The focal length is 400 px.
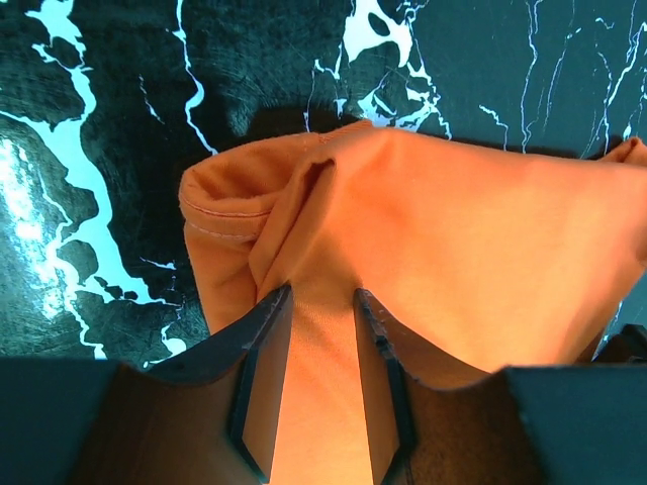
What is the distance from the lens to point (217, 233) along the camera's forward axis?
0.13 m

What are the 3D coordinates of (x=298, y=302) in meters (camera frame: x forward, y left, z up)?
(0.142, 0.009, -0.020)

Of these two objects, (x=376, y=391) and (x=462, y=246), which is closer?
(x=376, y=391)

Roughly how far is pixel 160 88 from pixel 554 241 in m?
0.18

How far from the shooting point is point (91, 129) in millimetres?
110

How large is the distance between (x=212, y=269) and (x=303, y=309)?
3.6 centimetres

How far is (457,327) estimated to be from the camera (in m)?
0.18

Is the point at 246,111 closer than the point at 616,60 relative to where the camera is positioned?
Yes

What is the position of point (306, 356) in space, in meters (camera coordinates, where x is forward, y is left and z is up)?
(0.153, 0.007, -0.043)

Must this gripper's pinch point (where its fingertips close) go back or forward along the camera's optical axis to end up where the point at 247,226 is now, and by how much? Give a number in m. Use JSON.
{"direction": "back", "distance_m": 0.023}

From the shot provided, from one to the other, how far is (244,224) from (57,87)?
0.06 m

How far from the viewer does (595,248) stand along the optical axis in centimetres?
20.3

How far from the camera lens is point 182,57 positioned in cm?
11.2

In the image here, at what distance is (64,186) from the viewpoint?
112mm

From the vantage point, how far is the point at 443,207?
0.498 feet

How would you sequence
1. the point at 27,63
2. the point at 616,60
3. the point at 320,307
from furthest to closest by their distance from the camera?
1. the point at 616,60
2. the point at 320,307
3. the point at 27,63

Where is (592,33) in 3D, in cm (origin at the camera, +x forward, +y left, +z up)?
(17.5, -12.0, 9.5)

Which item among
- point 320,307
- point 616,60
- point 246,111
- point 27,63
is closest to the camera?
point 27,63

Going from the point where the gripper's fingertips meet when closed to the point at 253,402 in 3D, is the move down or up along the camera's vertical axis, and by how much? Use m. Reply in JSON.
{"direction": "down", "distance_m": 0.018}

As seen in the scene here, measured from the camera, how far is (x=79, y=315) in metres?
0.13

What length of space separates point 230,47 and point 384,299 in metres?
0.10

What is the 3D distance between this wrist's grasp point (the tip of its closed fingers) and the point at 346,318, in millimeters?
13

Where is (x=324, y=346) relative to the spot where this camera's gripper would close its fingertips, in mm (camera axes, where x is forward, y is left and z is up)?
(4, -1, -20)

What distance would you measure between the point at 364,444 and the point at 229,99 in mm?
158

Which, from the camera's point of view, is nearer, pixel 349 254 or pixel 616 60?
pixel 349 254

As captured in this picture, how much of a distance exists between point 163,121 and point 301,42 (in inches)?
1.96

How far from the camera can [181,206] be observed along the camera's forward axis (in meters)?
0.12
